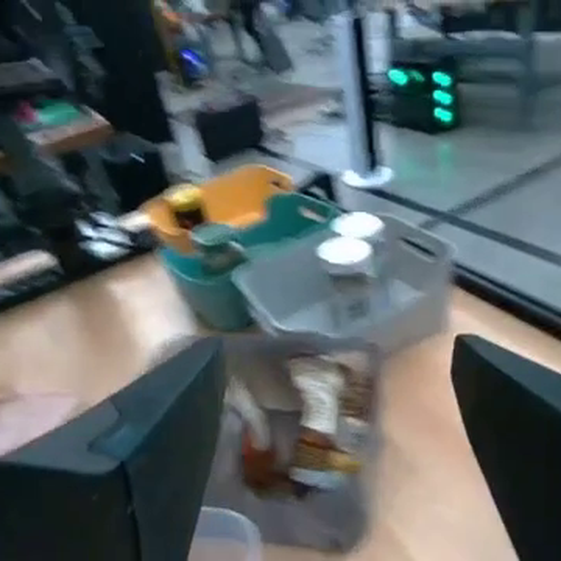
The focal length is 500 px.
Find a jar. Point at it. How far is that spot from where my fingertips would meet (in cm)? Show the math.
Where the fingertips would meet: at (338, 364), depth ≈ 10.9 cm
Jar: at (345, 251), depth ≈ 45.7 cm
Ahead = object depth - fingertip depth = 45.7 - 10.9 = 34.8 cm
Right of the fingertips ≈ 4.0 cm
Down from the fingertips ≈ -4.3 cm
Straight-line distance = √(ahead² + right² + down²) = √(34.8² + 4.0² + (-4.3)²) = 35.3 cm
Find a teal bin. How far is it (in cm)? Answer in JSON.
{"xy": [299, 215], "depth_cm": 69.0}
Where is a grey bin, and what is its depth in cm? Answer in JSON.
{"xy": [282, 281], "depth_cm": 57.2}
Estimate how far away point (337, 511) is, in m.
0.342
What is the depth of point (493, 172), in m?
2.782
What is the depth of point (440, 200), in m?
2.604
